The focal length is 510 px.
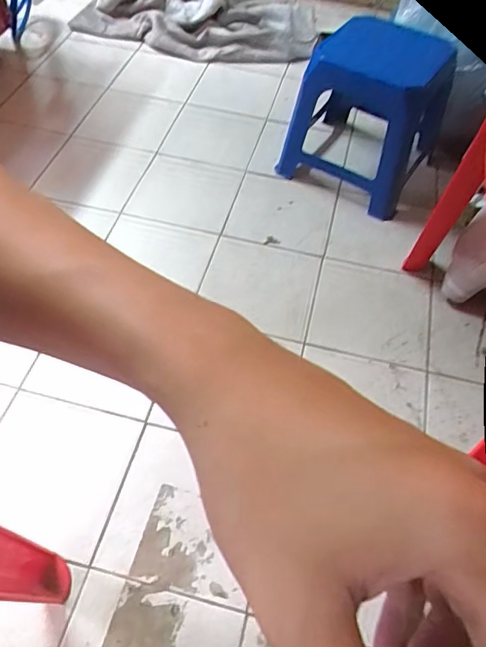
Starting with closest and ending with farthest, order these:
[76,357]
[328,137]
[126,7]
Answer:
[76,357] → [328,137] → [126,7]

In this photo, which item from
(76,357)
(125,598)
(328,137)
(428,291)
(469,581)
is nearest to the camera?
(469,581)

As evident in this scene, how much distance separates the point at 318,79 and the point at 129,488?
0.71 metres

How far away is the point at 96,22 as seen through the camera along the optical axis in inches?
50.45

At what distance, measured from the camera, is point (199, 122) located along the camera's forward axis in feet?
3.71

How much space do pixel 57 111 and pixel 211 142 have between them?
13.22 inches

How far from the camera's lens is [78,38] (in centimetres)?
121.1

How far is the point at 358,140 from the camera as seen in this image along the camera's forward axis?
1.04 m

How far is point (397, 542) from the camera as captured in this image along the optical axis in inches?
5.00

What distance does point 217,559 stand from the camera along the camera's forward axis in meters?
0.63

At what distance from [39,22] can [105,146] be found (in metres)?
0.47

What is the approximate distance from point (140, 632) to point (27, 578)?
0.14 m

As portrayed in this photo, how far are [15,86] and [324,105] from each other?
722mm

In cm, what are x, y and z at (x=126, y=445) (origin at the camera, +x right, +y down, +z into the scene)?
(-16.9, 17.8, 73.5)

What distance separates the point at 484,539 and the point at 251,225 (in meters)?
0.84

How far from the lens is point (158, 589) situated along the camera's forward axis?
60.9 centimetres

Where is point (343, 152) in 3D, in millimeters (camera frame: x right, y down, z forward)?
(208, -353, 1045)

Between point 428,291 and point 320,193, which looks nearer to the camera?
point 428,291

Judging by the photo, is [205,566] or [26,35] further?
[26,35]

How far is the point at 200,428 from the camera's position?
150 mm

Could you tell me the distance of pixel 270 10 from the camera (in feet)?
3.79

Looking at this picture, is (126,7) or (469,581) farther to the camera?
(126,7)

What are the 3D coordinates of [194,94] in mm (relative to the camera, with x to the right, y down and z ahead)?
(-113, -529, 1169)
